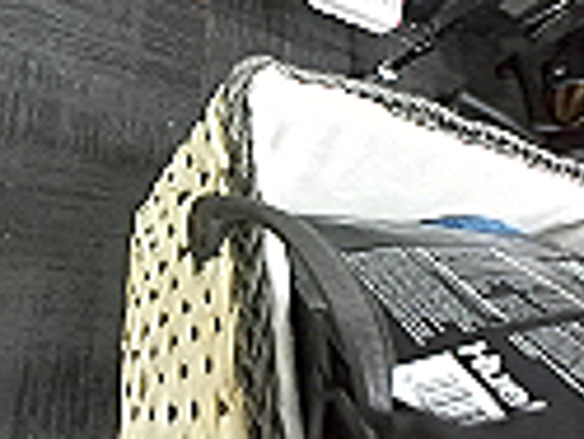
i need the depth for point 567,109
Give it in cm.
154.4 centimeters
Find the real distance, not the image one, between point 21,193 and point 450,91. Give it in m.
1.185 meters
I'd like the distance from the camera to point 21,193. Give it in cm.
62.7 centimeters
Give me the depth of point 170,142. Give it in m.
0.783 meters
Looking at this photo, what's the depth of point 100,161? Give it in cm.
70.4 centimeters
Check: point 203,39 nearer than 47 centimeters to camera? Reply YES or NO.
NO
